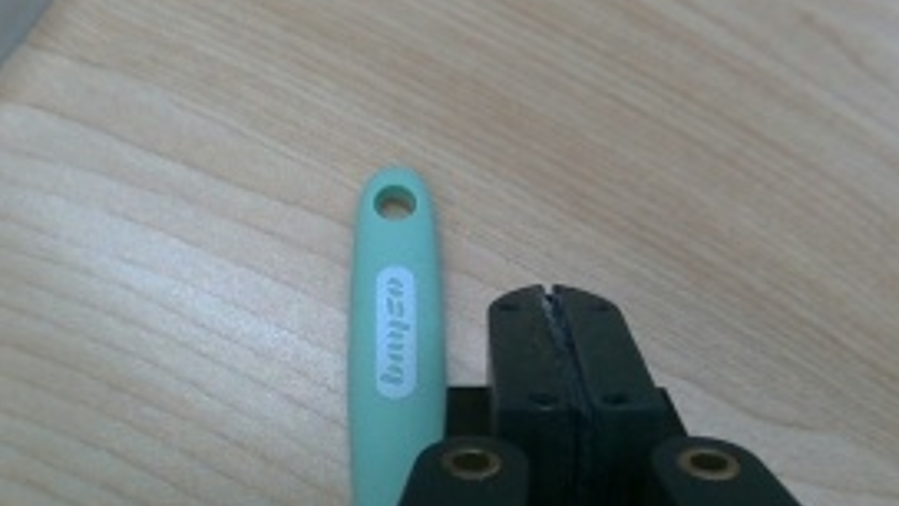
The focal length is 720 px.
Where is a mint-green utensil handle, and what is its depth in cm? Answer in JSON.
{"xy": [394, 315], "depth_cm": 13.0}
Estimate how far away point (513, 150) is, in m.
0.153
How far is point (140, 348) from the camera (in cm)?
13.2
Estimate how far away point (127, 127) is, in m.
0.146
